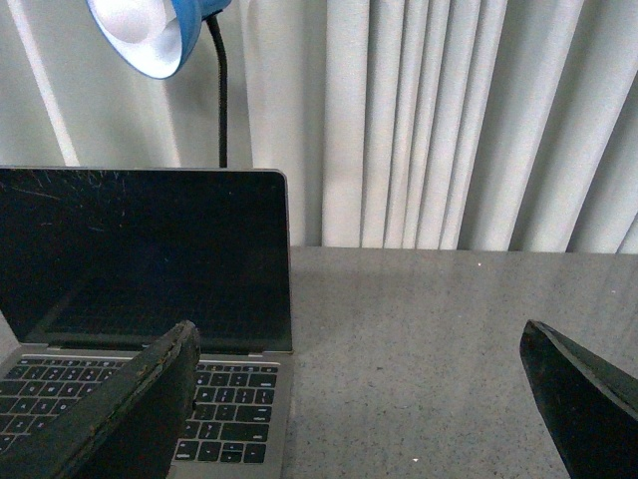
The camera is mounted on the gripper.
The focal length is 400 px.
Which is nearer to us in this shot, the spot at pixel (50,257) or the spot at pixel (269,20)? the spot at pixel (50,257)
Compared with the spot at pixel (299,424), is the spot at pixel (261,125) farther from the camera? yes
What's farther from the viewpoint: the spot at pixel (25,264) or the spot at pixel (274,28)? the spot at pixel (274,28)
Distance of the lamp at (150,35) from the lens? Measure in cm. 34.4 centimeters
